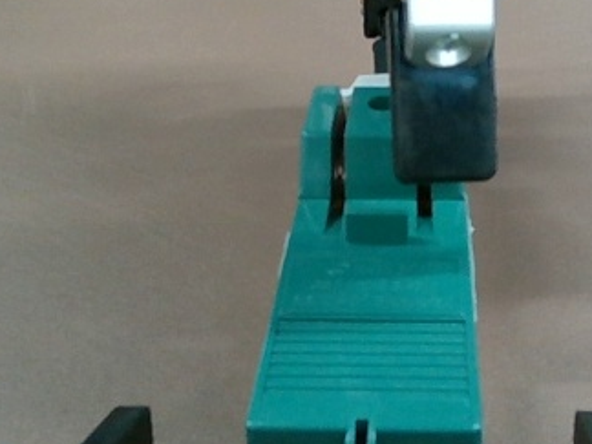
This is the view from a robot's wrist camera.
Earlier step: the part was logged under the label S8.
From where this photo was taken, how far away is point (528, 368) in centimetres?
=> about 17.0 cm
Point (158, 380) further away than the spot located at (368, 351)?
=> yes
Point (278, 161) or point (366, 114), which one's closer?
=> point (366, 114)
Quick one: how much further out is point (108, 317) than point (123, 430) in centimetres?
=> about 5.5 cm
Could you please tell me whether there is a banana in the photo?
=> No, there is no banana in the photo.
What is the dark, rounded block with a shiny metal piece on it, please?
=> A black part with metal fitting
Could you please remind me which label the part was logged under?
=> S8
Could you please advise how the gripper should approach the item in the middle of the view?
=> Slowly, keeping the jaws clear
